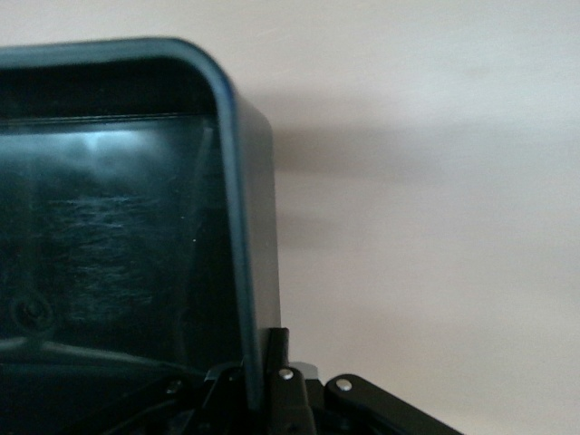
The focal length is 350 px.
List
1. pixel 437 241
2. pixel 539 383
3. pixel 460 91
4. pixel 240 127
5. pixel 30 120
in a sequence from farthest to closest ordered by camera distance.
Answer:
pixel 539 383 > pixel 437 241 > pixel 460 91 > pixel 30 120 > pixel 240 127

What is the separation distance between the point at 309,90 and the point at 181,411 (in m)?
0.222

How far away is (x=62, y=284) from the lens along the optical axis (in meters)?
0.208

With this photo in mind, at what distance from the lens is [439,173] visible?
26.1cm

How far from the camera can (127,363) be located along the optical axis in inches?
8.42

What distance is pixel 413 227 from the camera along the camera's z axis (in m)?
0.278

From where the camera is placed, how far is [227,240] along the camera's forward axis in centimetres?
19.4

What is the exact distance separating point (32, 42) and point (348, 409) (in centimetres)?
35.5

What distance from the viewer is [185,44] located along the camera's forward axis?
0.254 ft

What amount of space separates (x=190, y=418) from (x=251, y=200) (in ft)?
0.191

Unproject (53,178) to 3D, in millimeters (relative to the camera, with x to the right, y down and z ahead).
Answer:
(-132, -23, 193)

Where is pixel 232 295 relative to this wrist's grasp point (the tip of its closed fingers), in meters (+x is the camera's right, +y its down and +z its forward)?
(-0.023, -0.016, 0.037)

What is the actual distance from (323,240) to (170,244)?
0.136 m

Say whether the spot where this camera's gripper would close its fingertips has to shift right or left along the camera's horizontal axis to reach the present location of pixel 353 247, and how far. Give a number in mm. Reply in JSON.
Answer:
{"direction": "right", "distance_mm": 62}

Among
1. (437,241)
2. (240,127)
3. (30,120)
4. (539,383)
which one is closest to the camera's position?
(240,127)

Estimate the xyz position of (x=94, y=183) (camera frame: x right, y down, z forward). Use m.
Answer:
(-0.109, -0.020, 0.192)

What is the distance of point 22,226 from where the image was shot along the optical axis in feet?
0.662

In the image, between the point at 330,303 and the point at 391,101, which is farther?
the point at 330,303

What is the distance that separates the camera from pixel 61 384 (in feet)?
0.689

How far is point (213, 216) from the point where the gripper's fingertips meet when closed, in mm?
75

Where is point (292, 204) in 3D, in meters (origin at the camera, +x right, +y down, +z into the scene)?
(0.000, -0.012, 0.290)

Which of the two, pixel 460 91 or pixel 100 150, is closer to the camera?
pixel 100 150

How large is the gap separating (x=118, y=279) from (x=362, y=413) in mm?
163

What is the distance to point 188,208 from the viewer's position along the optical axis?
19.3cm

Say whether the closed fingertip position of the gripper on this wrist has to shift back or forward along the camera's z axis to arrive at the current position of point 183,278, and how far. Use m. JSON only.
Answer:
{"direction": "forward", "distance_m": 0.038}

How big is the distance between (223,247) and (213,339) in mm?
59

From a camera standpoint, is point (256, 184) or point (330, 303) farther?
point (330, 303)
